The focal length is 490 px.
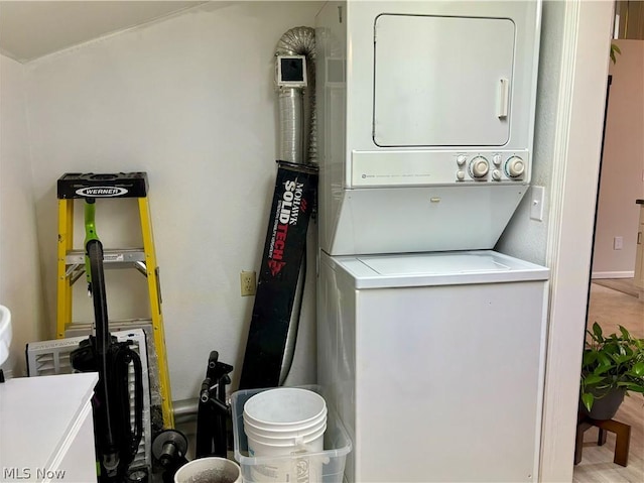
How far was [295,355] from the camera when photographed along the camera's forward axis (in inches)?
94.8

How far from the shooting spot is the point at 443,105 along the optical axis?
5.61ft

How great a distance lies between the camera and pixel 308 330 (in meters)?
2.40

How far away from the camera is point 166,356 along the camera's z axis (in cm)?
226

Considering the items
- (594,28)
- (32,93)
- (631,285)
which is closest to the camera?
(594,28)

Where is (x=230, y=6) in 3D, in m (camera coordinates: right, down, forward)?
(-0.40, -1.02, 2.12)

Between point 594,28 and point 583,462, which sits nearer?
point 594,28

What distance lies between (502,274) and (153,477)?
61.6 inches

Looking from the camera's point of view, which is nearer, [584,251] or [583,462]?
[584,251]

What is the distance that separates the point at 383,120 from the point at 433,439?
1.13m

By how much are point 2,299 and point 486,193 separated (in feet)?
5.86

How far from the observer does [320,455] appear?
1703mm

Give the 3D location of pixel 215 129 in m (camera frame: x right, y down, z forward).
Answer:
(-0.48, -0.50, 2.18)

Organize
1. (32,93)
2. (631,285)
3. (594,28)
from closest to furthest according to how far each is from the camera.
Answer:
(594,28) < (32,93) < (631,285)

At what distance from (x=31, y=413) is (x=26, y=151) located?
51.1 inches

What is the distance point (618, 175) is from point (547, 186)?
3.73 metres

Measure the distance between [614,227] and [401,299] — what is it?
13.9ft

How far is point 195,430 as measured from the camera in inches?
92.5

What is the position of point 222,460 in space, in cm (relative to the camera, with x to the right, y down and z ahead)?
(-37, 80, 180)

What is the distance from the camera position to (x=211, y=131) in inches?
85.7

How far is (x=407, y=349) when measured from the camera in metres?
1.67

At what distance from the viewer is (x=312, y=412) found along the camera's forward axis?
1.89 meters

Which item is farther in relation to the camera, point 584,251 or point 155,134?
point 155,134
